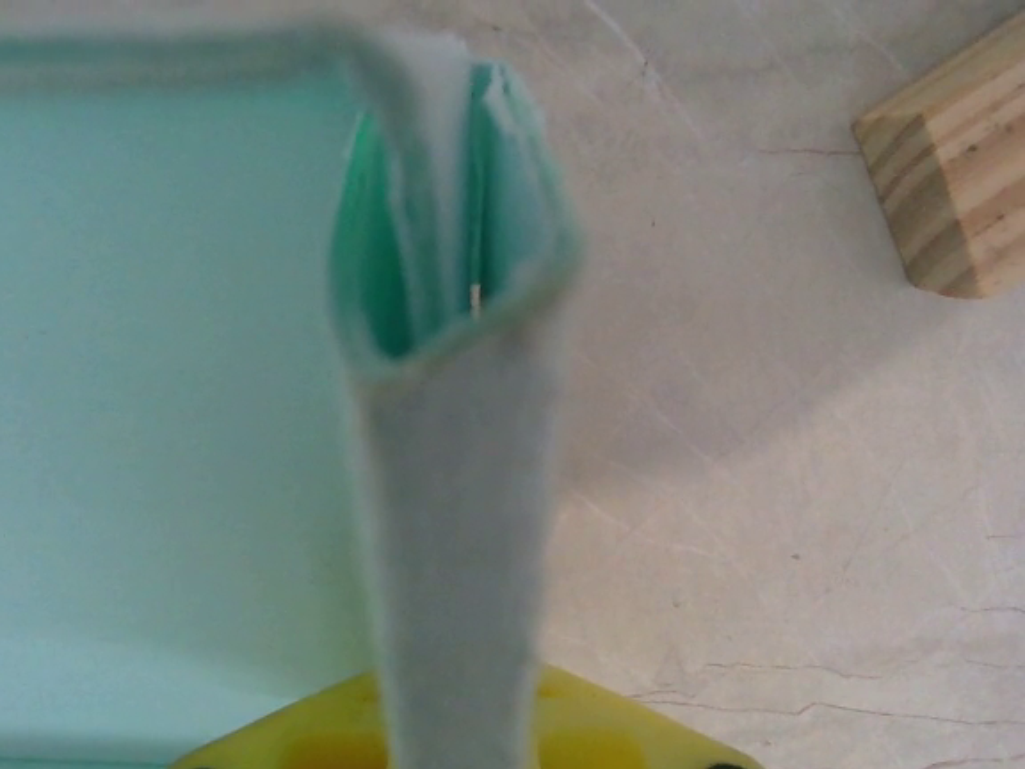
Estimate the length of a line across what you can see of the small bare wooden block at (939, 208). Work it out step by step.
Real span ≈ 3.1 cm
Endpoints: (939, 64), (939, 292)
Apparent span = 292 - 64 = 228 px
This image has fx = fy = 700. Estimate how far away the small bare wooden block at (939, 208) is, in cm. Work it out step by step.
Distance from the camera = focal length · real span / apparent span = 700 · 3.1 / 228 = 9.5 cm
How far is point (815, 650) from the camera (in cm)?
13.3
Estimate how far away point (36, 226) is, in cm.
9.3
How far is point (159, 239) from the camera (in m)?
0.10
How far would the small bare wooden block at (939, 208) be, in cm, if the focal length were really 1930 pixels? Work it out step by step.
Distance from the camera = focal length · real span / apparent span = 1930 · 3.1 / 228 = 26.2 cm
